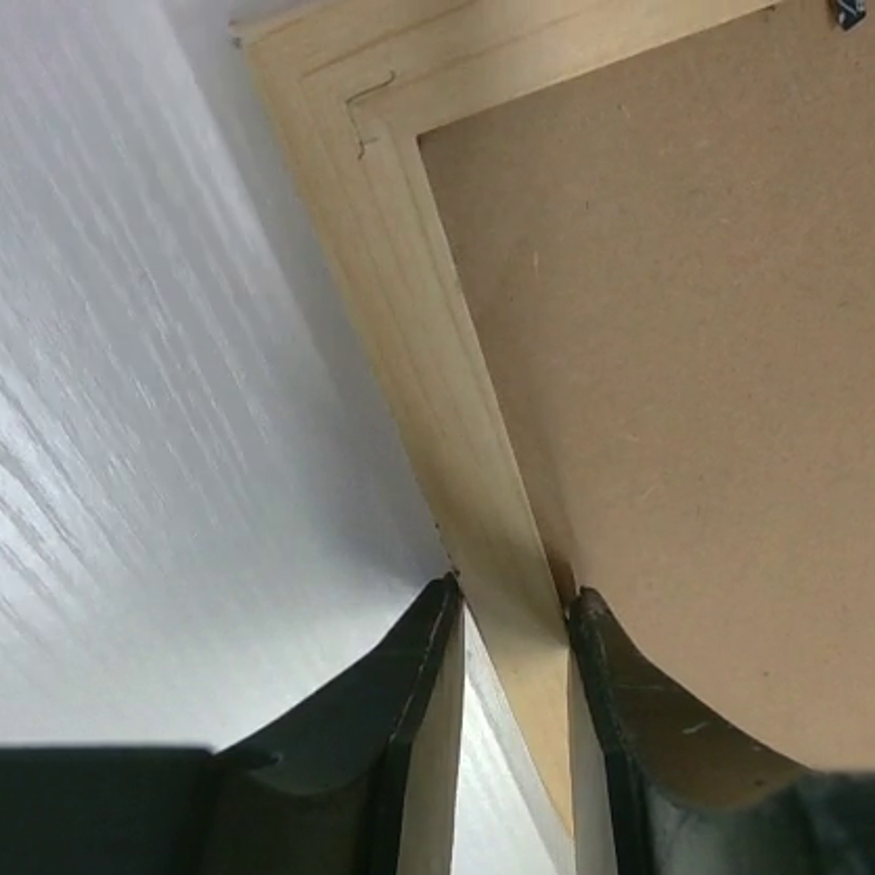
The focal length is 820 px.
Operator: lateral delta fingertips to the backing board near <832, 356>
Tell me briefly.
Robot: About 0.055 meters right, I think.
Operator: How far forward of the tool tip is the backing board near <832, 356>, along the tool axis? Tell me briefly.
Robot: 0.028 meters ahead.
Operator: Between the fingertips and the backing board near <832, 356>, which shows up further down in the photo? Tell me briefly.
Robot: The fingertips are further down in the photo.
